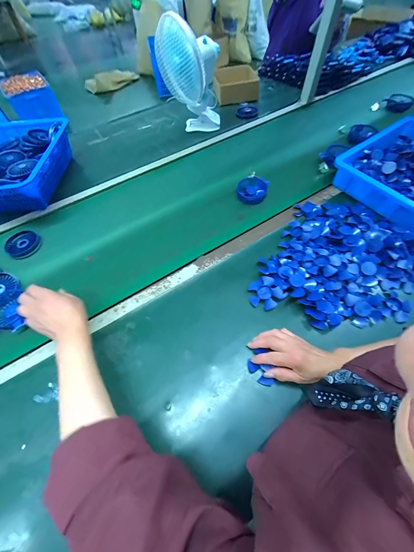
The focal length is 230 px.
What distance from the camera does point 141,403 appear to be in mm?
416

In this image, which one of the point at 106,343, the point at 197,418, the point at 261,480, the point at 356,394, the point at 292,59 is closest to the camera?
the point at 261,480

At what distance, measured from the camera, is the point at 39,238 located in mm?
647

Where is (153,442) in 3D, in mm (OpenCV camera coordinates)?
(-87, 272, 377)

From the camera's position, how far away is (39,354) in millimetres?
473

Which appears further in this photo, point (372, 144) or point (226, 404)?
point (372, 144)

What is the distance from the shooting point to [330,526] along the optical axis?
17.1 cm

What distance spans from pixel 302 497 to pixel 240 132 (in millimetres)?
1026

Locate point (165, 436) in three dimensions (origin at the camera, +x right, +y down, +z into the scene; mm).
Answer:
(-69, 268, 385)

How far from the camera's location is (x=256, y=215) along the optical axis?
735 millimetres

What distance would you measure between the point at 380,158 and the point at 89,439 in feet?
2.87

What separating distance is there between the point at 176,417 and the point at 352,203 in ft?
2.29

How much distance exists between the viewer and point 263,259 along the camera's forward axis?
1.841 feet

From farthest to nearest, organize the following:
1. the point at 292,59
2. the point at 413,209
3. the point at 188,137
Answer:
1. the point at 292,59
2. the point at 188,137
3. the point at 413,209

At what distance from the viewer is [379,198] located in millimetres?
606

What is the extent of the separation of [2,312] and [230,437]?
0.55m

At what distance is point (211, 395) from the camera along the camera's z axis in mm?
426

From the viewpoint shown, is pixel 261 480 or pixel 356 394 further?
pixel 356 394

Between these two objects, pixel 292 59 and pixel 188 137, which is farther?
pixel 292 59

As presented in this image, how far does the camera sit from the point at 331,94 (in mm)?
954

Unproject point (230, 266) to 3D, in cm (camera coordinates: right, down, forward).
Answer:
(5.8, -2.2, 57.4)

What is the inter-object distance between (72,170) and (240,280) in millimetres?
796

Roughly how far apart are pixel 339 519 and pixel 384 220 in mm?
644
